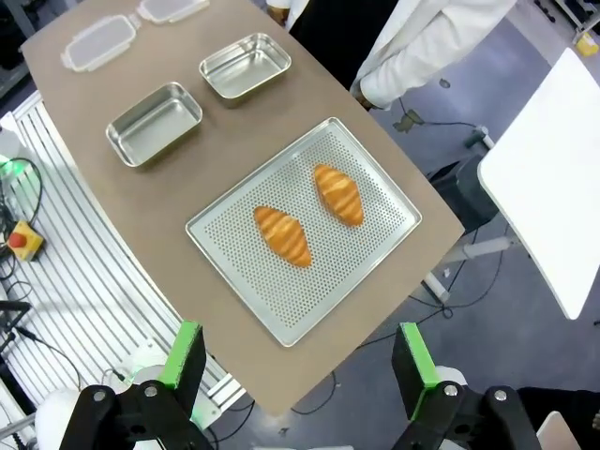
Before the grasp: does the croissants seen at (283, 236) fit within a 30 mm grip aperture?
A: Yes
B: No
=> B
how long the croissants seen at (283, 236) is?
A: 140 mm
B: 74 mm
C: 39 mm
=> A
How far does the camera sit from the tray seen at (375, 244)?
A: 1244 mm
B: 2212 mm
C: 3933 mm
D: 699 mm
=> D
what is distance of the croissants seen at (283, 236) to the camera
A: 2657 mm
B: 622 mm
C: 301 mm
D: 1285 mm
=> B
